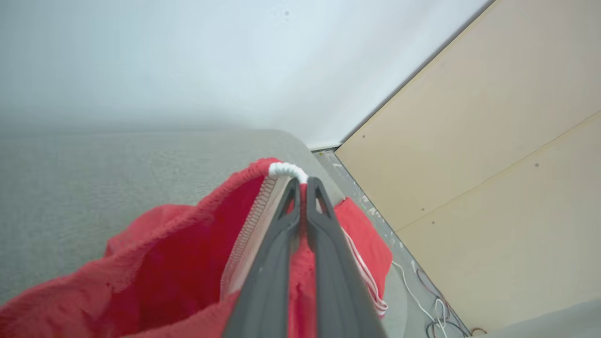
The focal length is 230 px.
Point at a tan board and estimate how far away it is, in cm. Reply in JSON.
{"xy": [505, 90], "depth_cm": 70.3}
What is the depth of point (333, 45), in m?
0.575
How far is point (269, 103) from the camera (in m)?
0.622
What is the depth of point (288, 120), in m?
0.752
